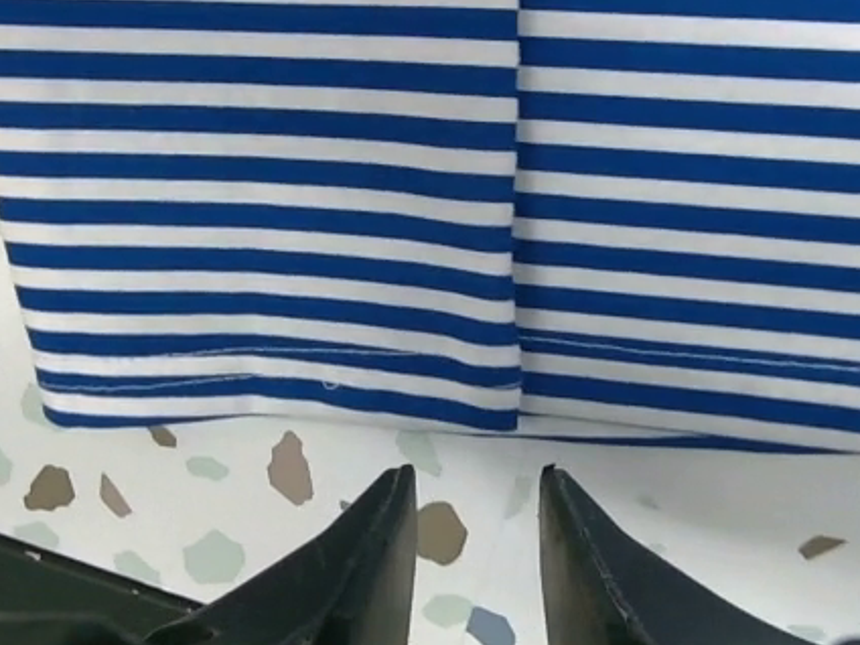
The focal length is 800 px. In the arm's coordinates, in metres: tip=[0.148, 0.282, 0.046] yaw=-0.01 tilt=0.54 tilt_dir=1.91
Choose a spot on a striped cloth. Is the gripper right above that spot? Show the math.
Striped cloth: pixel (787, 197)
Going straight down, the gripper lands at: (510, 412)
Error right in the picture ≈ 0.054 m
Error up in the picture ≈ 0.051 m
Picture right, in the arm's axes = (cos(yaw), sin(yaw)) = (cos(-0.01), sin(-0.01)) = (1.000, -0.010)
Picture up, in the arm's axes = (-sin(yaw), cos(yaw)) = (0.010, 1.000)
Move = error right * picture right + error up * picture up = 0.054 * (1.000, -0.010) + 0.051 * (0.010, 1.000) = (0.055, 0.050) m
Goal = tip + move = (0.148, 0.282) + (0.055, 0.050) = (0.203, 0.332) m
Length of the move = sqrt(0.055^2 + 0.050^2) = 0.074 m
Lined up (within 0.02 m)? 0.074 >= 0.02, so no
